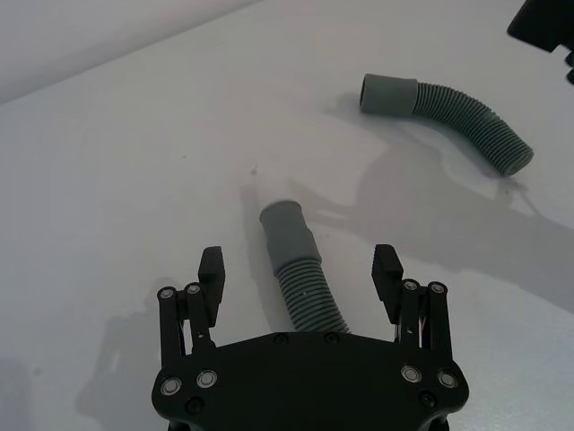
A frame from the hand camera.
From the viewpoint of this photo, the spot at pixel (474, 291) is 21 cm away.
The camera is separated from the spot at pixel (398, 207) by 24 cm.
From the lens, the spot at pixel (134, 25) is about 31 cm away.
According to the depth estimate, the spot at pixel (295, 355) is 10 cm from the camera.
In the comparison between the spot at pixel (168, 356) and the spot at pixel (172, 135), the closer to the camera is the spot at pixel (168, 356).
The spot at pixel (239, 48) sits 33 cm from the camera.
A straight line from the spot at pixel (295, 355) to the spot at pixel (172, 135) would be 21 cm long.
